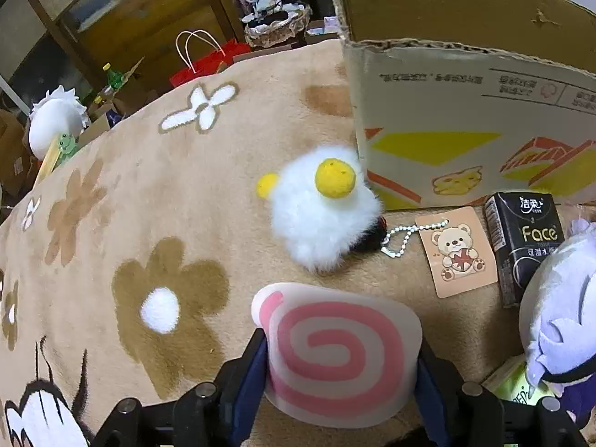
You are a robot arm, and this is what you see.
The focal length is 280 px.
the small white fluffy toy at 323,203 width, estimated (centimetres): 4.8
closer to camera (the small white fluffy toy at 323,203 vs the red bag): small white fluffy toy
